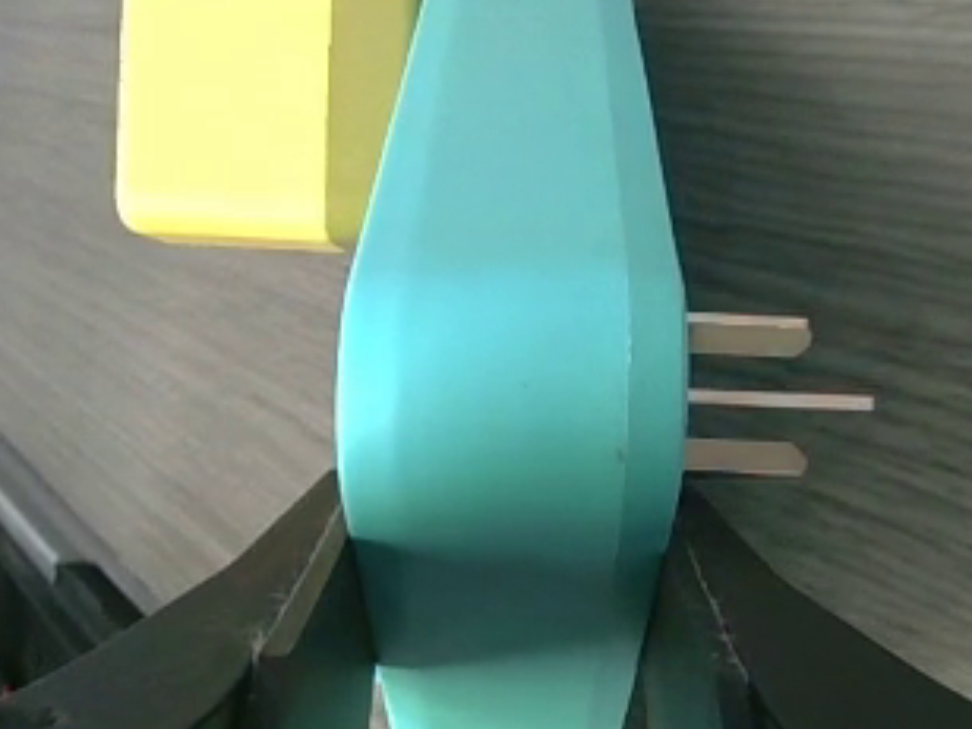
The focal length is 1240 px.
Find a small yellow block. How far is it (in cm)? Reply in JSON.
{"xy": [257, 71], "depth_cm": 17.8}
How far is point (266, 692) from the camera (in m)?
0.084
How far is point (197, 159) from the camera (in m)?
0.181
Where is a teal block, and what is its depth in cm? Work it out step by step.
Pixel: (515, 307)
Opposite edges: (339, 389), (683, 389)
Apparent size = 683 − 339 = 344 px
Physical size ≈ 3.1 cm
Depth = focal length × physical size ÷ apparent size = 1240 × 3.1 ÷ 344 = 11.2 cm
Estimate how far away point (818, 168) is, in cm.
18.5
